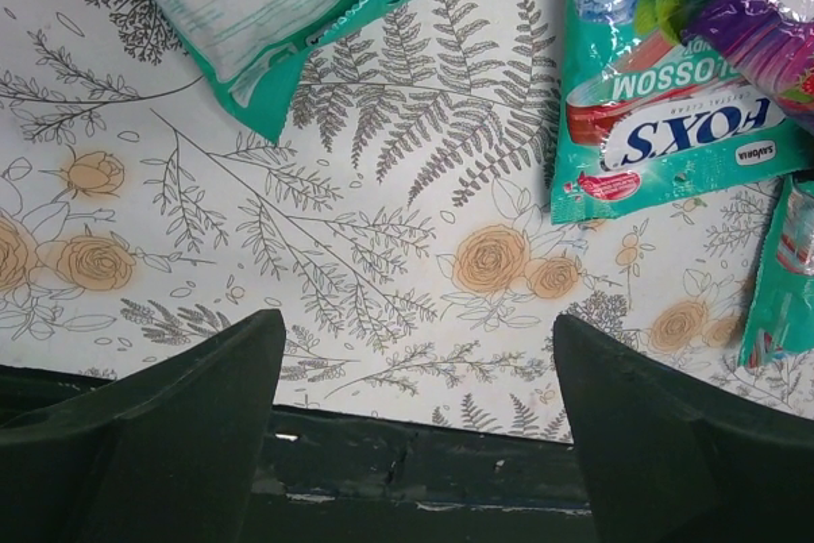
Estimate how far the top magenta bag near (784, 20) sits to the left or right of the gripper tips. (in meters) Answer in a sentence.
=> Centering the tool tip on the top magenta bag near (784, 20) calls for a sideways translation of 0.124 meters to the right.
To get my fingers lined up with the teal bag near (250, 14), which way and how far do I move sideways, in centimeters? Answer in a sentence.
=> Centering the tool tip on the teal bag near (250, 14) calls for a sideways translation of 5.3 centimeters to the left.
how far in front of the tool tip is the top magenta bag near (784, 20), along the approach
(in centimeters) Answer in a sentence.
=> Along the gripper's pointing direction, the top magenta bag near (784, 20) lies ahead of the fingertips by 9.6 centimeters.
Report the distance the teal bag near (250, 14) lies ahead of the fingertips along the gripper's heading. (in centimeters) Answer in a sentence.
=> The approach-axis offset between the TCP and the teal bag near (250, 14) is 8.2 centimeters.
